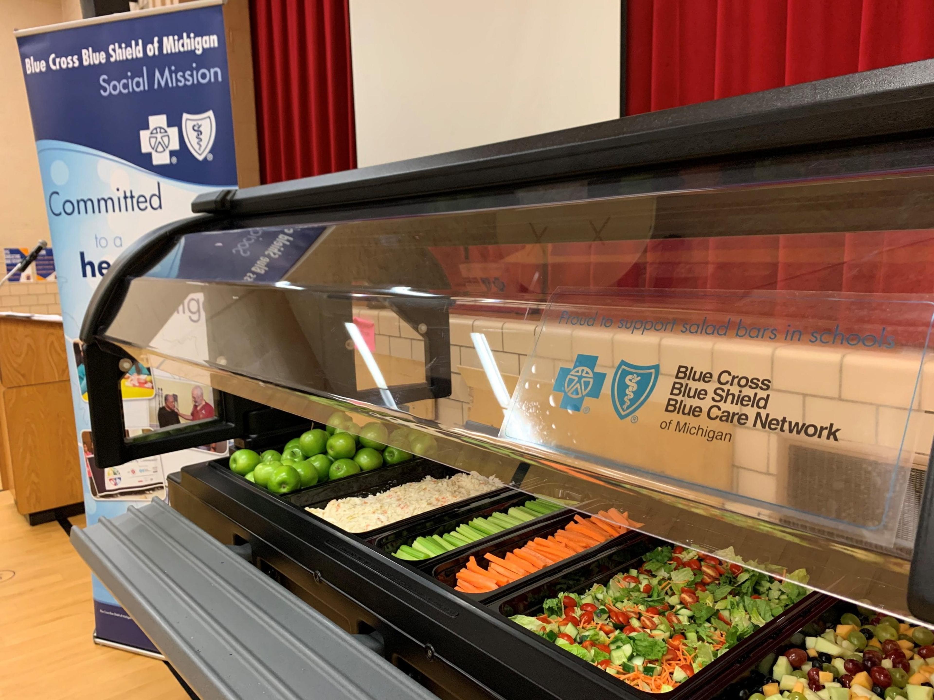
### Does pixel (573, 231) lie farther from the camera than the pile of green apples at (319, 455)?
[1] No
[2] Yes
1

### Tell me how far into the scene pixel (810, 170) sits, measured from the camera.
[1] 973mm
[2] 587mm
1

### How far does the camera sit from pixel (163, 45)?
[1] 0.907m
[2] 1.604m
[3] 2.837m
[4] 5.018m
3

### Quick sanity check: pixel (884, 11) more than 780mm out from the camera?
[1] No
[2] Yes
2

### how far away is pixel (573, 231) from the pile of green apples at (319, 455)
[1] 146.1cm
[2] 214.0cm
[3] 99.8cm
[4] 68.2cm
3

